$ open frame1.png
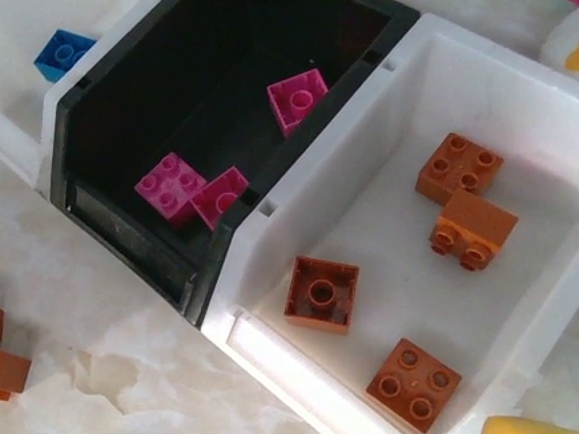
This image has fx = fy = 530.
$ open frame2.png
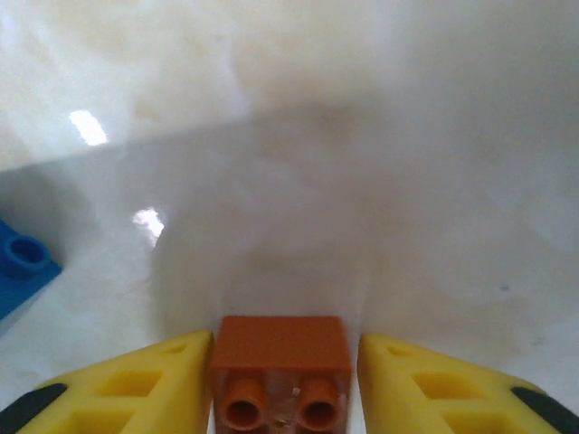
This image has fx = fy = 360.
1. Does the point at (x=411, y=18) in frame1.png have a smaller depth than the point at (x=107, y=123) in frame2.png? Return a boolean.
false
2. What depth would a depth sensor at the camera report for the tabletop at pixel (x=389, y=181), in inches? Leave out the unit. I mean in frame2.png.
3.3
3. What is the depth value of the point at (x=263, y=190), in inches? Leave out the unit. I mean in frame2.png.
3.3
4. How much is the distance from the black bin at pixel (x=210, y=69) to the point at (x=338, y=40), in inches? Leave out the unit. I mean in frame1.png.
3.3
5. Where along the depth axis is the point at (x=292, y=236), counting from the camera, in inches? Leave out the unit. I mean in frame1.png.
9.8
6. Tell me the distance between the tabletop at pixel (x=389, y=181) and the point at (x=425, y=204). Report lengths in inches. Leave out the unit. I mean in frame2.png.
0.4
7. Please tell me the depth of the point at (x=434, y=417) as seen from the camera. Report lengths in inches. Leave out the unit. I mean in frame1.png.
9.3
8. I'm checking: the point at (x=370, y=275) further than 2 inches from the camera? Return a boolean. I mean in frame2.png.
true
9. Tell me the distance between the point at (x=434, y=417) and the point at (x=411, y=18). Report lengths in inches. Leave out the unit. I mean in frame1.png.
7.3
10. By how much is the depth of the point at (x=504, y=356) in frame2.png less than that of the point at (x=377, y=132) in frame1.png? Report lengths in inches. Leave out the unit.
6.6
